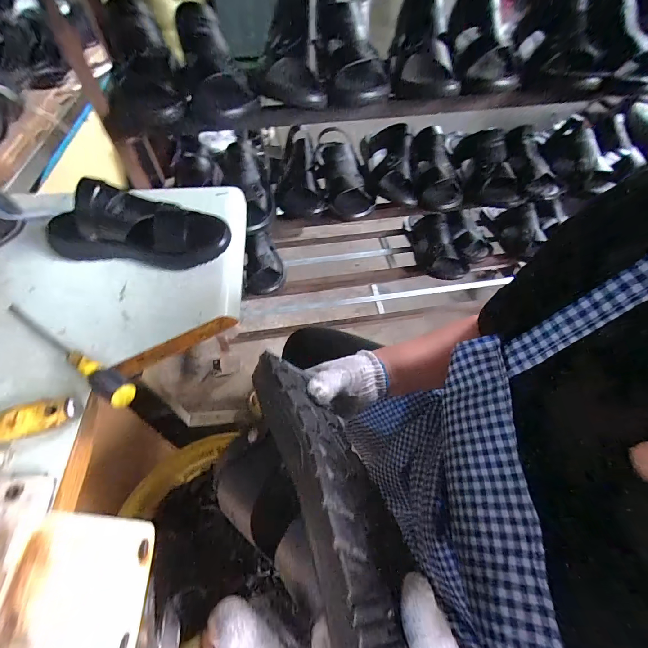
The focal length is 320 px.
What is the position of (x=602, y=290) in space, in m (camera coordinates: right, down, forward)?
(0.183, -0.022, 0.212)

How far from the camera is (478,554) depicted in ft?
0.768

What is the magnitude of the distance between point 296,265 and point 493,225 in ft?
2.191

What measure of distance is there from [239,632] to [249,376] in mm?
1096

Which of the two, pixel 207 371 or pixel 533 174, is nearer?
pixel 533 174

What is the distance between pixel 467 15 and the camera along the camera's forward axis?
0.562 metres

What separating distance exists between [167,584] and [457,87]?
114.3cm

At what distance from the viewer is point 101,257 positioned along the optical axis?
0.508m

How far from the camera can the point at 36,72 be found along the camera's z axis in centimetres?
105.6

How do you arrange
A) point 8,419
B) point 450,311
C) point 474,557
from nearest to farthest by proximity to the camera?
point 474,557, point 8,419, point 450,311

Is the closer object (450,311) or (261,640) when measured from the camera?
(261,640)

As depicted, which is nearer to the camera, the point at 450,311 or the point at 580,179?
the point at 580,179

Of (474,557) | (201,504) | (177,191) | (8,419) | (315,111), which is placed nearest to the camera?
(474,557)

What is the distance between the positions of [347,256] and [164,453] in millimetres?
771

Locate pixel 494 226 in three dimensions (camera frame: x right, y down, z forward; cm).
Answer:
(56.5, -32.5, 107.0)

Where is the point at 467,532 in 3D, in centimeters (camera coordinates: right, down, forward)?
(11.0, 15.9, 24.7)

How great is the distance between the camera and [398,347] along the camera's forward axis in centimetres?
43.7

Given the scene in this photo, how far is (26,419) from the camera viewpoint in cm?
33.5

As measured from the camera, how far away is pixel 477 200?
76.8cm

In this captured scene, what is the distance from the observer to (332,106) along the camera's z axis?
52.2cm

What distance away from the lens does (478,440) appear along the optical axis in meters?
0.260

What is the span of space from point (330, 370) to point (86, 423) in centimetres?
28.9

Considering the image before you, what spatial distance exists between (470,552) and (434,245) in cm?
85.0
